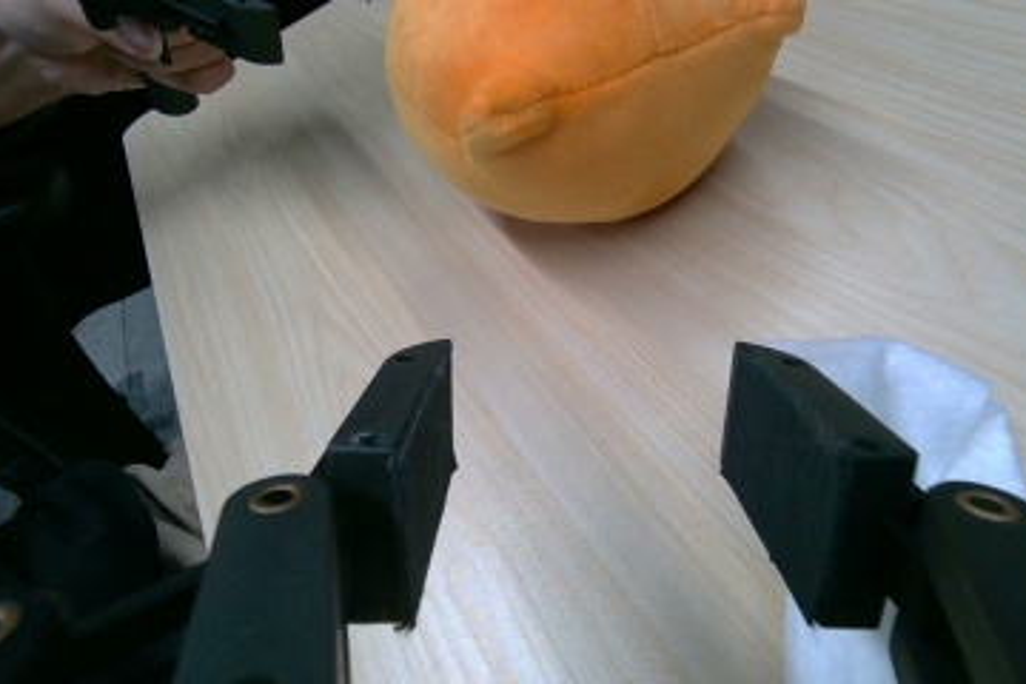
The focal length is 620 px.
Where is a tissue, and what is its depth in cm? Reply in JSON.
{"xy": [924, 408], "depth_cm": 14.4}
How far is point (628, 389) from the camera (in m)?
0.193
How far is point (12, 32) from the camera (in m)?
0.276
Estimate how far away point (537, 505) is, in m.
0.179
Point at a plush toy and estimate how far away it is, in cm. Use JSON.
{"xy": [597, 92], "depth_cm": 17.6}
